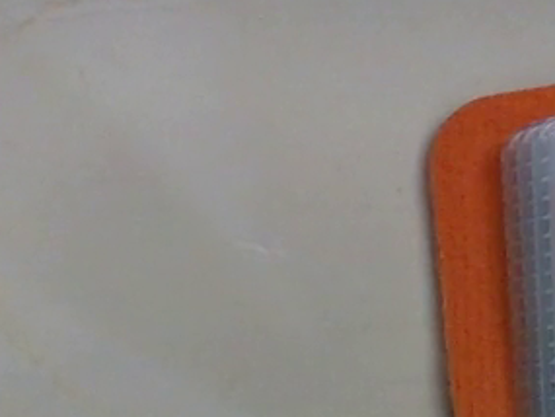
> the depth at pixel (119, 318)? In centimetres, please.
9.1cm or so.
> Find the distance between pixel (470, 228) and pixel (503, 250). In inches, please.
Approximately 0.2in.
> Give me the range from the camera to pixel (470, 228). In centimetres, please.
It's roughly 9.7cm from the lens.
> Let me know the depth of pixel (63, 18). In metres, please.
Close to 0.090m.
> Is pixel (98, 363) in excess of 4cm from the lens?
yes
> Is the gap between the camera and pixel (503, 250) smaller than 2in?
no
